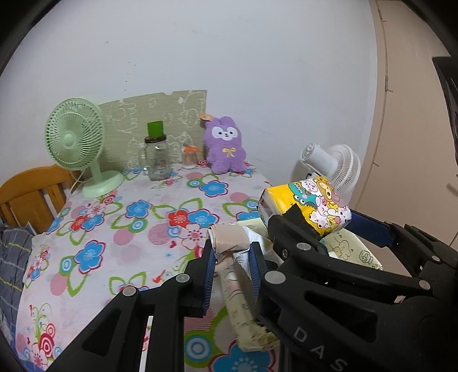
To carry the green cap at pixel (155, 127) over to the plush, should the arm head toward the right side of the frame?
yes

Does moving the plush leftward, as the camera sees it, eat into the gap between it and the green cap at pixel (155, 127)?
yes

